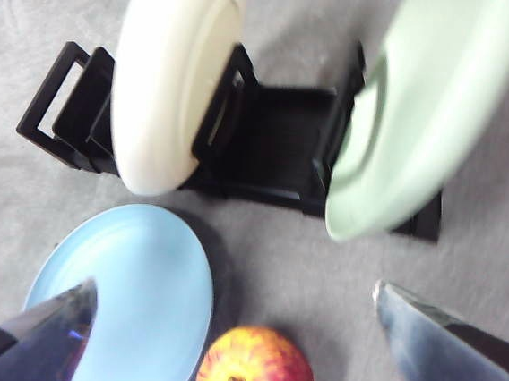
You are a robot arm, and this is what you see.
Q: Measured directly from the gripper's fingertips, is the plate at pixel [134, 296] at most 12 cm away?
A: no
Q: Consider the apple. Is the plate at pixel [134, 296] to its right or its left in the image?
A: left
Q: What horizontal direction, left or right, takes the plate at pixel [134, 296] to the rack at pixel [277, 134] in this picture?
A: right
Q: Moving the rack at pixel [277, 134] so it sits at the apple: farther from the camera, or closer to the camera?
A: closer
Q: To land on the plate at pixel [134, 296], should the apple move up or down on screen?
A: up
